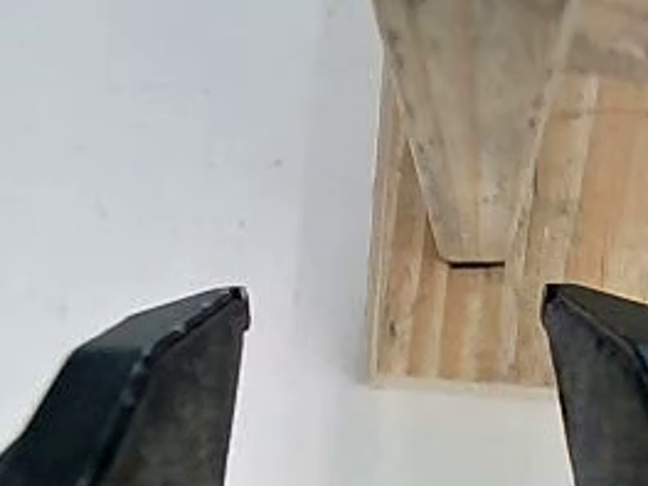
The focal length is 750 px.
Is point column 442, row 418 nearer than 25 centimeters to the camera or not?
yes
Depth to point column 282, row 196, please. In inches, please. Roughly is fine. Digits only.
9
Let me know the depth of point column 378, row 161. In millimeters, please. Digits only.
219
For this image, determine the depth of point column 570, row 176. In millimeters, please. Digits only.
186
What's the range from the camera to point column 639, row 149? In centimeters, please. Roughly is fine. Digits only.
19
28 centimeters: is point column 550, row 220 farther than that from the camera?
no
